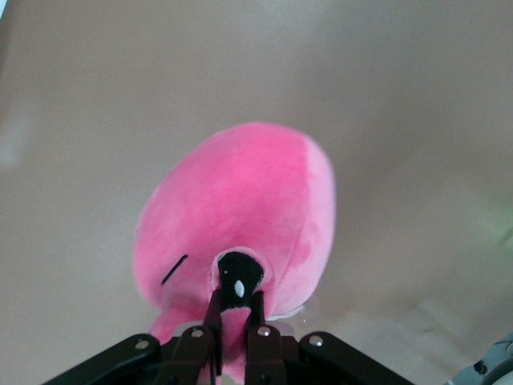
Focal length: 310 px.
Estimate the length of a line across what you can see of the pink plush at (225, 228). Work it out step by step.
Actual size ≈ 13.4 cm
Edges: (134, 249), (334, 204)
Size in pixels = sqrt((334 - 134)^2 + (249 - 204)^2) = 205 px
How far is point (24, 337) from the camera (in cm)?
79.3
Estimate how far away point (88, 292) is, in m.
0.73
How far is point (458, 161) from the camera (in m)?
0.57
